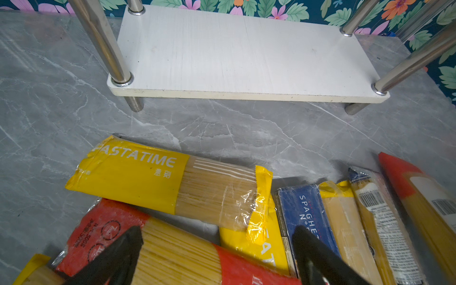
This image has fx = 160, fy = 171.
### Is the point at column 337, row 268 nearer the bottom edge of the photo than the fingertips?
yes

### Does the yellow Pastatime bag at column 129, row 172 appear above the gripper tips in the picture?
yes

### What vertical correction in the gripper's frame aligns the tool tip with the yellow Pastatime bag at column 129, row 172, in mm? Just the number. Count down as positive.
+40

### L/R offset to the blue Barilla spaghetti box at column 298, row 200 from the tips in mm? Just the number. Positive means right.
+119

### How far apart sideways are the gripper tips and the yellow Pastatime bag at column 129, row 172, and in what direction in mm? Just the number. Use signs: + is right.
-118

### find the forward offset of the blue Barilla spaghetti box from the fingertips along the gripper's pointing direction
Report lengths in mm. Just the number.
111

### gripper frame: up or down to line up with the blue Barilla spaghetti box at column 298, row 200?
down

